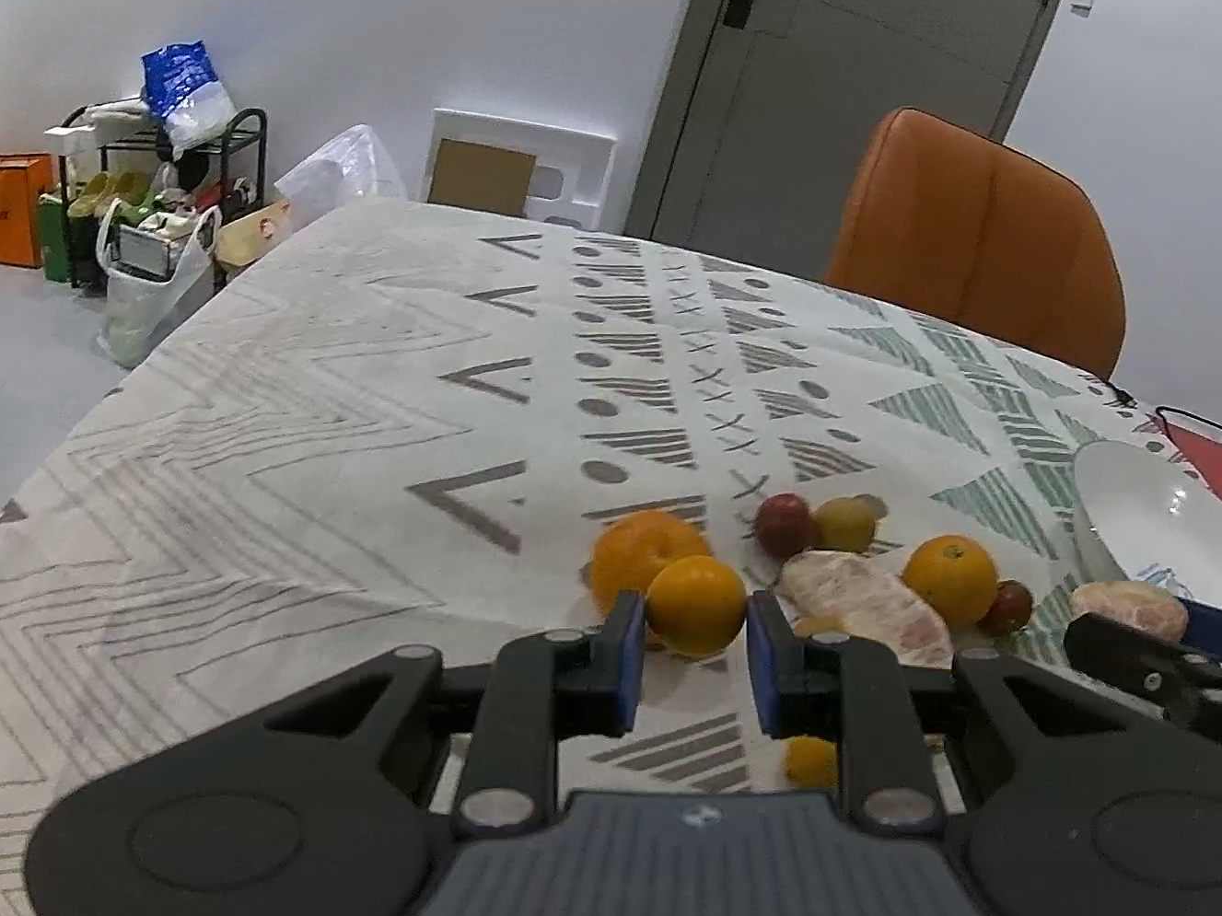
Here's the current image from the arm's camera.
Operator: Camera distance of the small dark-red fruit seen at [1013, 606] (centimetres)? A rough figure will do. Use a full sentence.
Robot: The distance between the lens and the small dark-red fruit seen at [1013, 606] is 26 centimeters.
Operator: The red fruit seen at [783, 523]: how wide (centimetres)? A rough figure will do. Use a full sentence.
Robot: The real-world width of the red fruit seen at [783, 523] is close to 2 centimeters.
Operator: Tell me how far it is between the small dark-red fruit seen at [1013, 606] and the plate seen at [1168, 530]. (Unit: centimetres) A rough figure will do. Use a full sentence.
Robot: The direct distance between the small dark-red fruit seen at [1013, 606] and the plate seen at [1168, 530] works out to 21 centimeters.
Operator: What is the depth value of the plate seen at [1168, 530] (centimetres)? A rough figure will do. Use a full sentence.
Robot: Relative to the camera, the plate seen at [1168, 530] sits at a depth of 37 centimeters.
Operator: Looking at this photo, is the greenish-yellow fruit seen at [845, 523] or the tiny yellow fruit seen at [810, 760] farther from where the picture was taken? Use a full sentence.
Robot: Between the tiny yellow fruit seen at [810, 760] and the greenish-yellow fruit seen at [845, 523], the one that lies farther from the camera is the greenish-yellow fruit.
Operator: Estimate the distance between the camera and the red fruit seen at [783, 523]. (Unit: centimetres) A rough figure will do. Use a full sentence.
Robot: In camera coordinates, the red fruit seen at [783, 523] has a depth of 26 centimeters.
